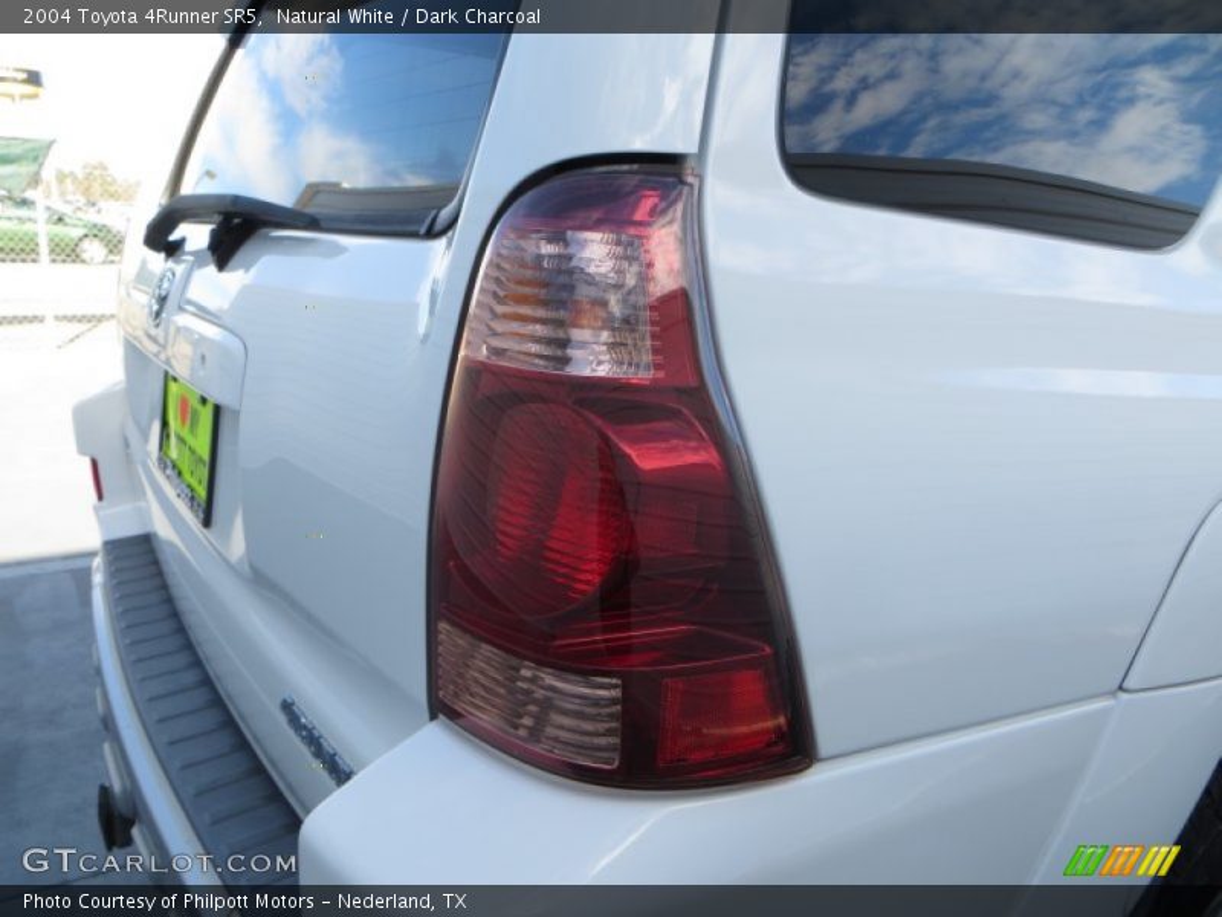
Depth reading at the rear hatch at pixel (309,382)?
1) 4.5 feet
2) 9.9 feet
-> 1
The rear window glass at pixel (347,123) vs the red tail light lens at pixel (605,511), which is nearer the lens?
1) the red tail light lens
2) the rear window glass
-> 1
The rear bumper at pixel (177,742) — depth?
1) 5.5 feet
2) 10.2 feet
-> 1
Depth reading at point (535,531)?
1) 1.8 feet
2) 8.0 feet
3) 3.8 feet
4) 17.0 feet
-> 3
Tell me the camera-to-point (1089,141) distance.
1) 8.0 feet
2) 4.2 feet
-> 2
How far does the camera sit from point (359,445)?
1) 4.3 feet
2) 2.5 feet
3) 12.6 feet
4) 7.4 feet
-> 1
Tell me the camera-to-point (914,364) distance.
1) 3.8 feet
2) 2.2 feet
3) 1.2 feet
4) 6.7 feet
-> 1
